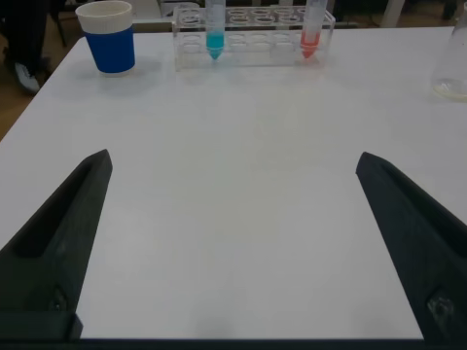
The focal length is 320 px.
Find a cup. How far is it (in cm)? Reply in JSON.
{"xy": [110, 52], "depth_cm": 44.8}
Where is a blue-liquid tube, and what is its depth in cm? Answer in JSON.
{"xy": [216, 15], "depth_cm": 44.8}
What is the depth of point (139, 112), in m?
0.41
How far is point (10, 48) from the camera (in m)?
1.85
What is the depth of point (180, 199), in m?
0.30
